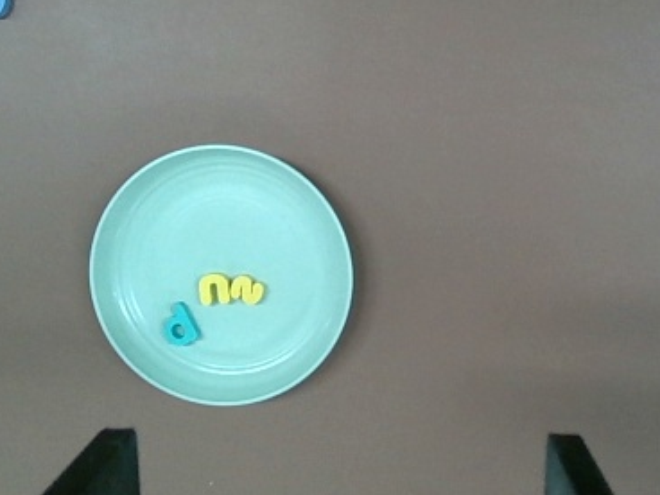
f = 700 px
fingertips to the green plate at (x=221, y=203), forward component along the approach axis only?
375 millimeters
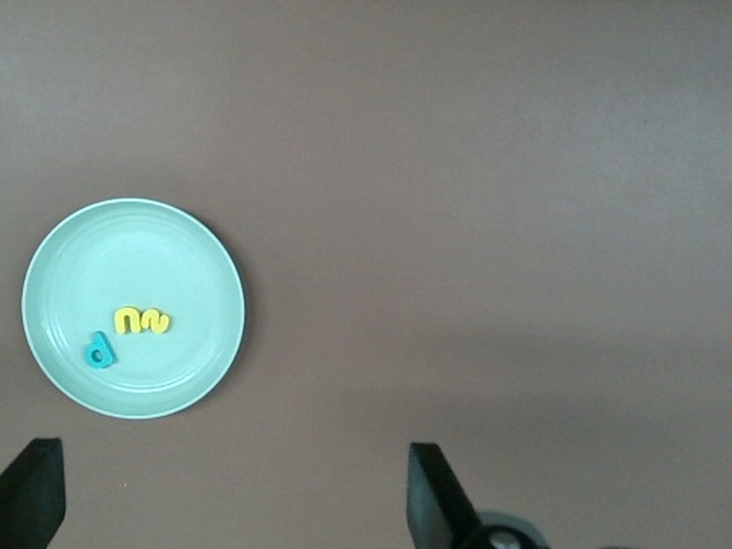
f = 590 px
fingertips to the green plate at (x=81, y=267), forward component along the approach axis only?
375 millimeters
